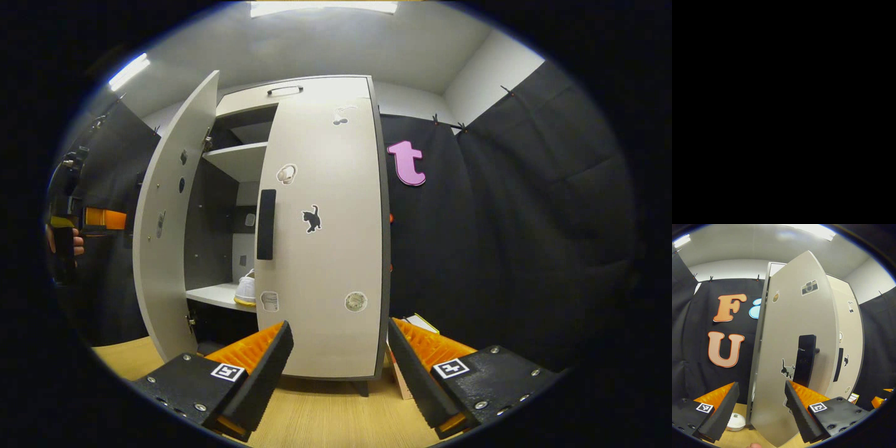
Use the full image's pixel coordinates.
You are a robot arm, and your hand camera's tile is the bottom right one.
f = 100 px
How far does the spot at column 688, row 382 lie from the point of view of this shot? 19.0 inches.
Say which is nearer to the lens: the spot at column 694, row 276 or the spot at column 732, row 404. The spot at column 732, row 404.
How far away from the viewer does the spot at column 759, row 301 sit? 36.0 inches.
